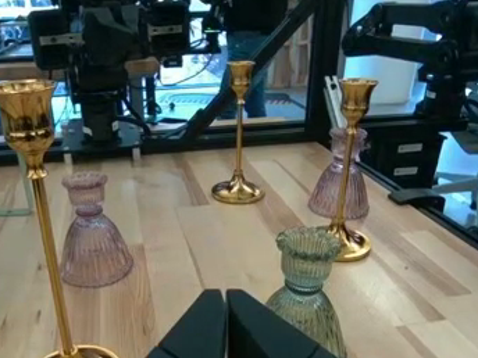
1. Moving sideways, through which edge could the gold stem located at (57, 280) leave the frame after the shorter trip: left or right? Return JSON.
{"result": "left"}
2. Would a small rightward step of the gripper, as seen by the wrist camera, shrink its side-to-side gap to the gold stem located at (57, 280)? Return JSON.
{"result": "no"}
